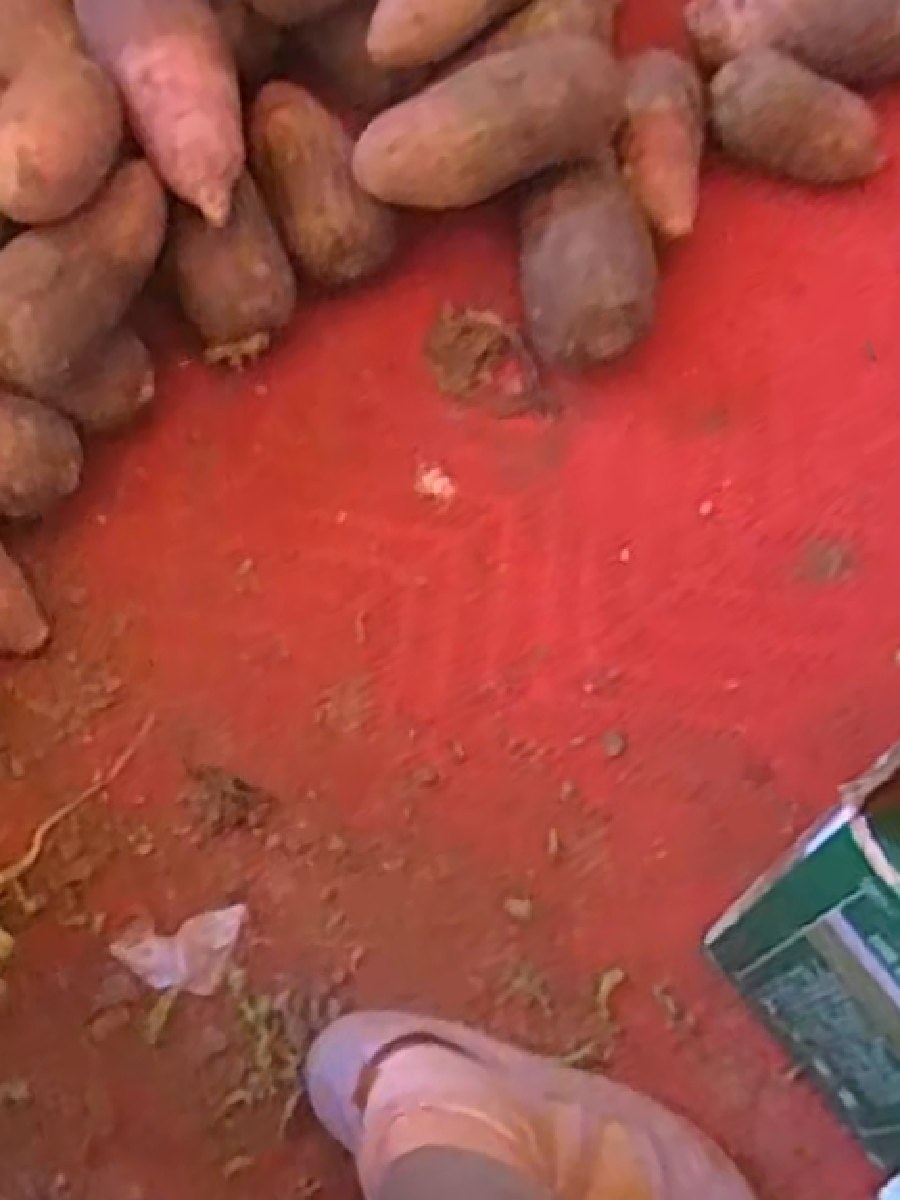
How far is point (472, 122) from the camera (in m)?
0.70
